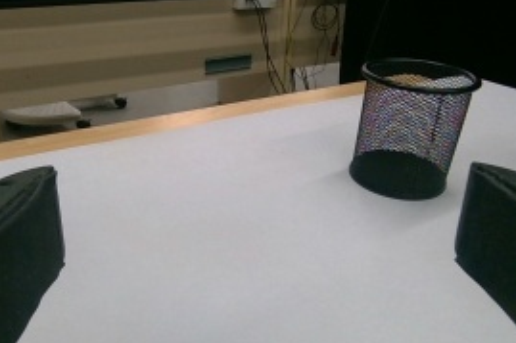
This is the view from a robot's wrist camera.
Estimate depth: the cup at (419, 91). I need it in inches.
Approximately 11.9 inches.

